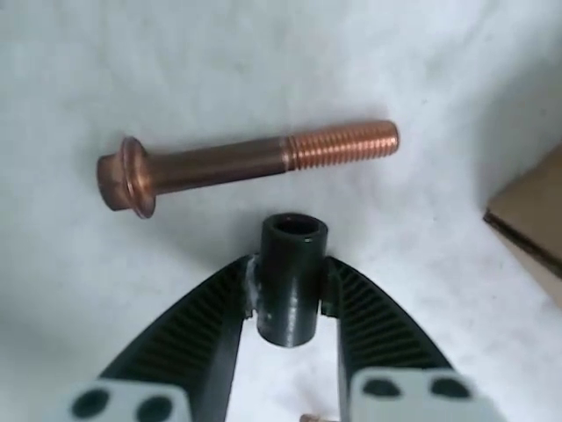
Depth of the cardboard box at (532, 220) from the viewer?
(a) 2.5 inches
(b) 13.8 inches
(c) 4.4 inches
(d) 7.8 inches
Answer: c
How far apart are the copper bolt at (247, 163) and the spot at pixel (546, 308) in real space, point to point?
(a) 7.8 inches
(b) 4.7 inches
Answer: b
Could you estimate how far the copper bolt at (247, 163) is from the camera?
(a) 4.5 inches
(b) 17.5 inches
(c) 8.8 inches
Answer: a
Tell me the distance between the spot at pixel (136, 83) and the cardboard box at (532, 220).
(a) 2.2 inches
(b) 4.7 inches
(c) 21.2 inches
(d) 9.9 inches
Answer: b
